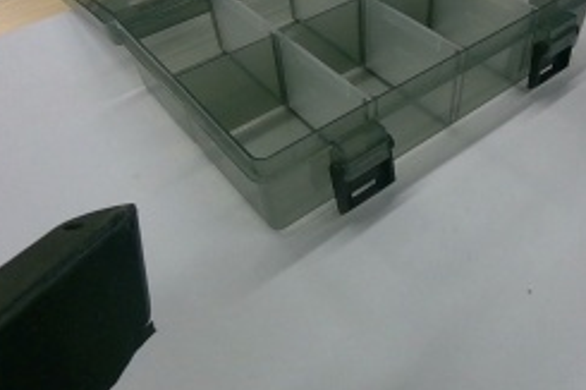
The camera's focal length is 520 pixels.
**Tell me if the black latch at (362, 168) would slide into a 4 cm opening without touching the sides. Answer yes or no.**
Yes

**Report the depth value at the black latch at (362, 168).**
193 mm

